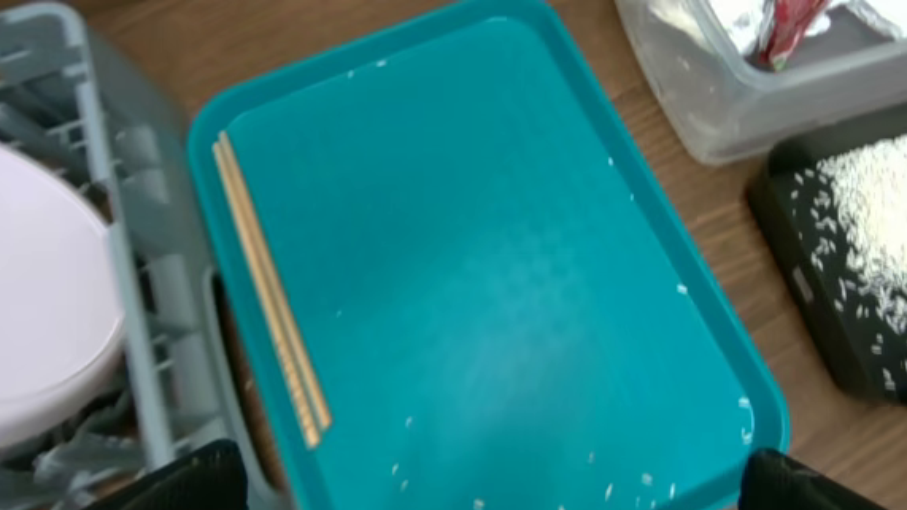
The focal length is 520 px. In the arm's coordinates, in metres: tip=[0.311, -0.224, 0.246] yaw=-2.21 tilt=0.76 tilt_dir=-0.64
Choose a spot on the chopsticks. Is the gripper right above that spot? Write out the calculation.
Chopsticks: at (272, 294)
Spot straight below the gripper: (492, 456)
Gap right in the picture: about -0.153 m
Gap up in the picture: about 0.105 m
Picture right, in the arm's axes = (cos(yaw), sin(yaw)) = (cos(-2.21), sin(-2.21)) = (-0.597, -0.803)
Picture up, in the arm's axes = (-sin(yaw), cos(yaw)) = (0.803, -0.597)
Move = gap right * picture right + gap up * picture up = -0.153 * (-0.597, -0.803) + 0.105 * (0.803, -0.597) = (0.176, 0.060) m
Goal = tip + move = (0.311, -0.224) + (0.176, 0.060) = (0.487, -0.164) m
Distance to move = sqrt(0.176^2 + 0.060^2) = 0.186 m
Lined up (within 0.02 m)? 0.186 >= 0.02, so no
